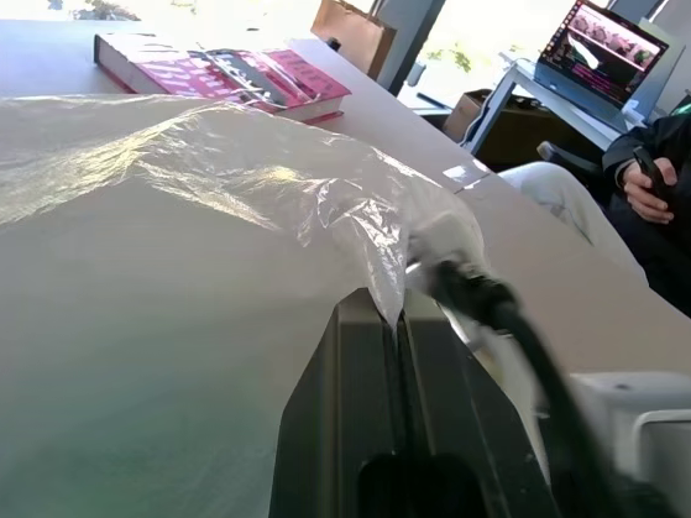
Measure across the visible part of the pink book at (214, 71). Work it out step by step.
True span ≈ 27.0 cm
Edges: (94, 50), (345, 95)
Span in the image = √((345 − 94)² + (95 − 50)²) = 255 px
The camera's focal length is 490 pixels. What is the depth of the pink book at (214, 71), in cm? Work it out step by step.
Distance from the camera = focal length × true span ÷ span in the image = 490 × 27.0 ÷ 255 = 51.9 cm
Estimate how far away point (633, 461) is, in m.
0.131
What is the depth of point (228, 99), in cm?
46.8
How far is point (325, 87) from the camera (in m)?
0.580
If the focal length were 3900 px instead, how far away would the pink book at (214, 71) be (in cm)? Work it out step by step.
Distance from the camera = focal length × true span ÷ span in the image = 3900 × 27.0 ÷ 255 = 412.9 cm
